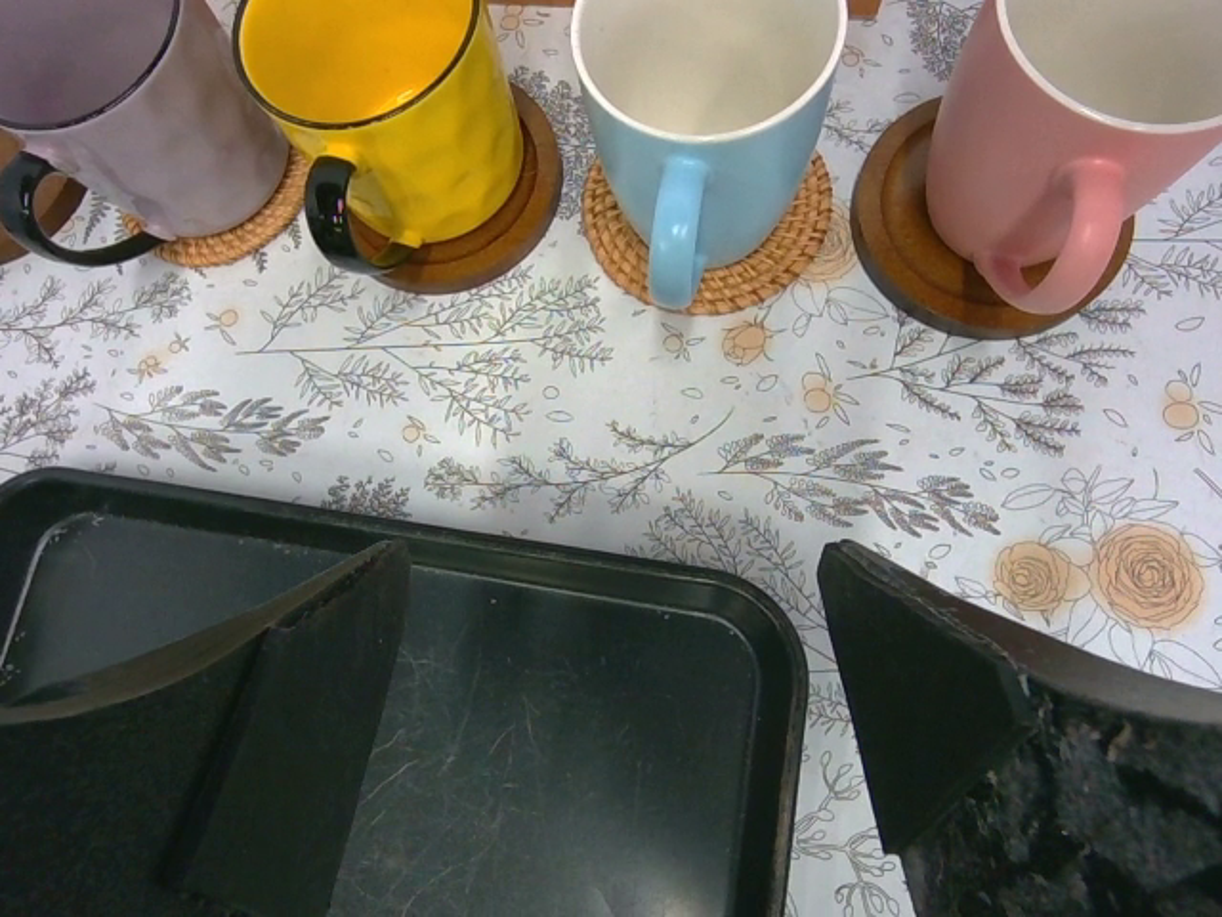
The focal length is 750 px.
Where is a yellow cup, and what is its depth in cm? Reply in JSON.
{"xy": [388, 90], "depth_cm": 31.5}
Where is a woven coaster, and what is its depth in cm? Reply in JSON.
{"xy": [732, 287], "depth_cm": 31.1}
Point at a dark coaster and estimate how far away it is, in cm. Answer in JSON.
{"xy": [909, 262], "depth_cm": 30.1}
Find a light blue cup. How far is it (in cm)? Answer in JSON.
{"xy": [707, 94], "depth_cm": 29.1}
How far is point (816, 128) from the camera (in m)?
0.232
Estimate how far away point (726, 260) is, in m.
0.296
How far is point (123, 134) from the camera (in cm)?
26.7
